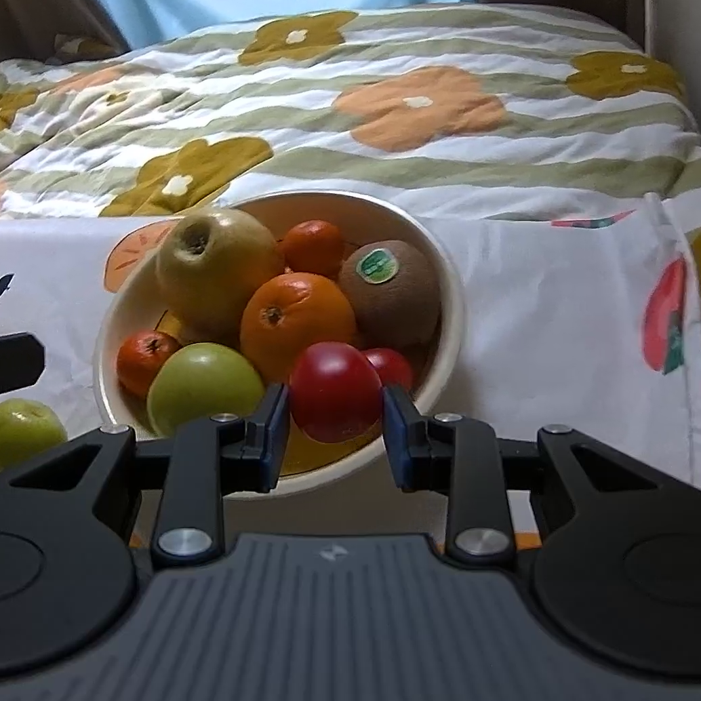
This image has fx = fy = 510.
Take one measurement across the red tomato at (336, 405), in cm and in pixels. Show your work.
Physical size ≈ 3.0 cm
Edges: (331, 342), (340, 442)
Apparent size = √((340 − 331)² + (442 − 342)²) = 100 px
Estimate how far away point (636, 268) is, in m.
0.26
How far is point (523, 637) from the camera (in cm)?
3.9
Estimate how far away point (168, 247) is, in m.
0.27
